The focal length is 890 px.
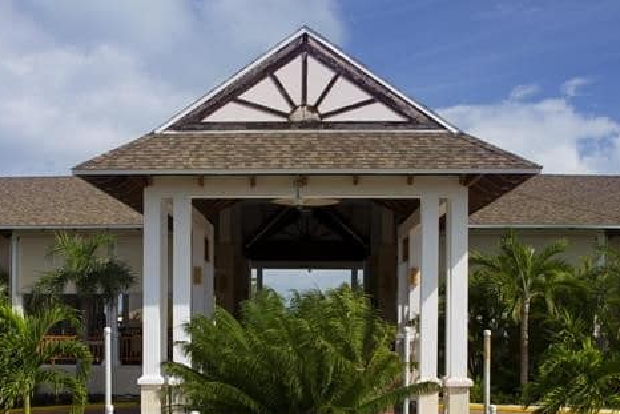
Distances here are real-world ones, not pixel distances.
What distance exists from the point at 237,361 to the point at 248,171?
5.49 metres

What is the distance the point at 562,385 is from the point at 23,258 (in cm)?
1710

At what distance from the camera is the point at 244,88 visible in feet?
63.3

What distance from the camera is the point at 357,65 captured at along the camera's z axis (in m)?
19.3

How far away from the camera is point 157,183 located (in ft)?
59.3

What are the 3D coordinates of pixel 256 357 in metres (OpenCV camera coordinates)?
(-0.77, 2.13, 12.54)

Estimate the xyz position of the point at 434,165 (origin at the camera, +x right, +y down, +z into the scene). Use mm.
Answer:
(2371, -778, 17431)

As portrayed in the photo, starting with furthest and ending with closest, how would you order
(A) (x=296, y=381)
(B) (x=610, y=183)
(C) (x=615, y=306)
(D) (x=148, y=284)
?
(B) (x=610, y=183), (C) (x=615, y=306), (D) (x=148, y=284), (A) (x=296, y=381)

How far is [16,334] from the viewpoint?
15301mm

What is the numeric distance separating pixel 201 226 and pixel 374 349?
10.5m

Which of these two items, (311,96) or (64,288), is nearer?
(311,96)

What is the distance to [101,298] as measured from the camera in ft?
80.9

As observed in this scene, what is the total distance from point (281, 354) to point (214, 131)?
7908mm

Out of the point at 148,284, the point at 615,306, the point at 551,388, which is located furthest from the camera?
the point at 615,306

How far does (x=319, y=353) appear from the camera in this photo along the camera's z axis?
40.6 feet

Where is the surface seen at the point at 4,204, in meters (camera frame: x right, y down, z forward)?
(-10.09, -0.10, 28.97)

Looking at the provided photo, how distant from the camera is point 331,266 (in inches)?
1218

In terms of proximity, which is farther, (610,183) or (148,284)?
(610,183)

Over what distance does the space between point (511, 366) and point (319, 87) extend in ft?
34.4

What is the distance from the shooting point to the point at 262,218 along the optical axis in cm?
3085

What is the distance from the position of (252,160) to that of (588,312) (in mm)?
11107

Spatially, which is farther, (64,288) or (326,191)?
(64,288)

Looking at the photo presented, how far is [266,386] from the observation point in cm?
1255
